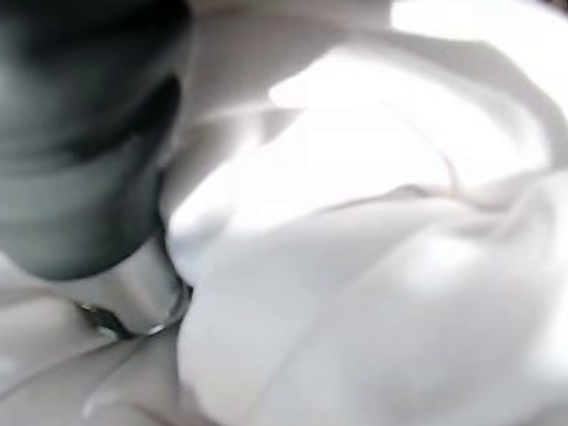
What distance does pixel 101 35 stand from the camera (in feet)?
0.216

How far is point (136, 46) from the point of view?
7.1cm

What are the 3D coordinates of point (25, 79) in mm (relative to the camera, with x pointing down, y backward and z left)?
(-19, -63, 36)

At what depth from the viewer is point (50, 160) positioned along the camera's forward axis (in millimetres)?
76

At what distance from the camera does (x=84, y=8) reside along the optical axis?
0.062 metres

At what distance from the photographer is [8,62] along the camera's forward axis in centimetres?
6.1

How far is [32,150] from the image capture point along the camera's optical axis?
0.073 m

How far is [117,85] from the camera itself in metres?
0.072

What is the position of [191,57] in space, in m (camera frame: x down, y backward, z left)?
(-0.027, -0.084, 0.017)

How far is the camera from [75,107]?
0.069 m

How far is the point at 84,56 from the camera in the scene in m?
0.065

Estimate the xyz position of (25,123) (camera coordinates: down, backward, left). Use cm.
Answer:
(-1.4, -6.9, 3.9)
